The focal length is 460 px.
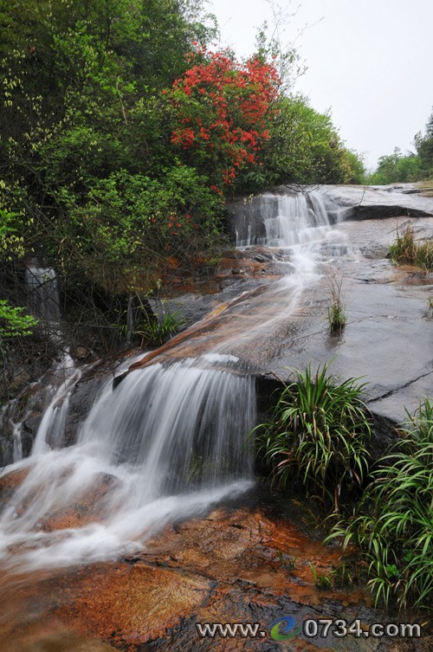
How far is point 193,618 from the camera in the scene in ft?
10.2

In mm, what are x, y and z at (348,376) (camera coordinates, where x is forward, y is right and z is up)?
(4770, 1373, -522)

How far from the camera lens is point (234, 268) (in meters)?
9.62

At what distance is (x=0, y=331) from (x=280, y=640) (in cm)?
503

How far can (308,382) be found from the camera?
4395mm

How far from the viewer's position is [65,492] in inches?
202

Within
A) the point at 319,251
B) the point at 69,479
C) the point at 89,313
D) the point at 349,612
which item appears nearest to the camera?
the point at 349,612

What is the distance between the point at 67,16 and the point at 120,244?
18.4ft

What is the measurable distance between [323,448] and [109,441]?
2.87 meters

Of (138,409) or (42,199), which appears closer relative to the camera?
(138,409)

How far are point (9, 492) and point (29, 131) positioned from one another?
6.81 meters

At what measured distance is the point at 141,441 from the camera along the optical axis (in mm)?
5457

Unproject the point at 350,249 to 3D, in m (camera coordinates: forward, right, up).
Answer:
(10.27, 2.99, 1.70)

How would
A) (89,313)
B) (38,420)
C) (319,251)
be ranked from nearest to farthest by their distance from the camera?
(38,420) → (89,313) → (319,251)

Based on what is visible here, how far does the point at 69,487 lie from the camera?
519cm

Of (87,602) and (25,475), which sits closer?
(87,602)

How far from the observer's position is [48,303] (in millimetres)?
8734

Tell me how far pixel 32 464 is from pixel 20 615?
106 inches

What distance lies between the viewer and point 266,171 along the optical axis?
12.1 meters

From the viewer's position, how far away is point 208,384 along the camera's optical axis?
5.26 metres

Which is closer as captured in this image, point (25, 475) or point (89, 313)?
point (25, 475)

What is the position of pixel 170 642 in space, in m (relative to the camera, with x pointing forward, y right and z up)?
(2.95, -0.30, -2.04)

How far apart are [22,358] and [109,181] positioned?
3481 millimetres
